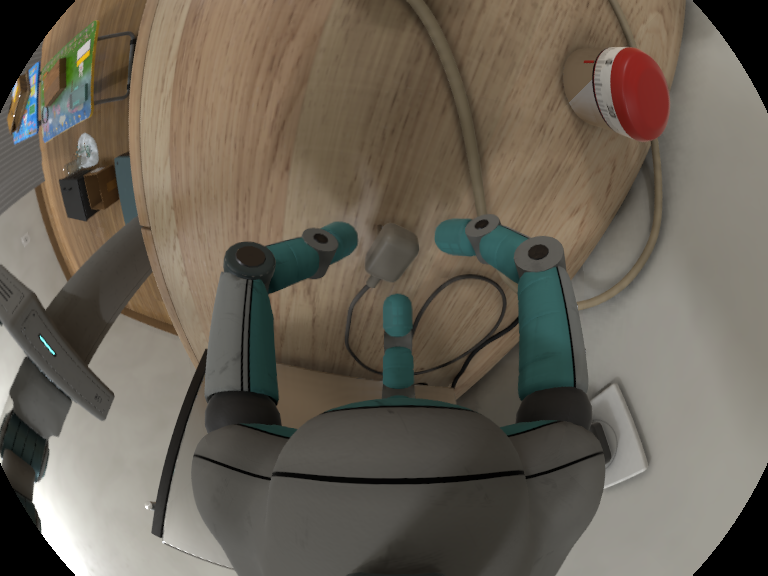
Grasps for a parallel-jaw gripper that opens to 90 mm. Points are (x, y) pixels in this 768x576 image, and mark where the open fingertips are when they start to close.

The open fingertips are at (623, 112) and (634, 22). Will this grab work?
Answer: No

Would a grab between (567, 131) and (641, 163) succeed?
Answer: No

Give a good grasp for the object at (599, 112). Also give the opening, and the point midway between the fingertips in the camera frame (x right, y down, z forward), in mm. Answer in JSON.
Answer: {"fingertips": [[608, 32], [618, 147]], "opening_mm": 82, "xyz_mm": [149, -126, 76]}

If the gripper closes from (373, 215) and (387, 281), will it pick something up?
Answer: No

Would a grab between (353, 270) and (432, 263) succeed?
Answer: No

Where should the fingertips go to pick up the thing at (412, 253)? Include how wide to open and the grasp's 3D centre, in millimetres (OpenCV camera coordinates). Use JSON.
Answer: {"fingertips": [[343, 219], [430, 257]], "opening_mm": 71, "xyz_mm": [4, -35, 180]}

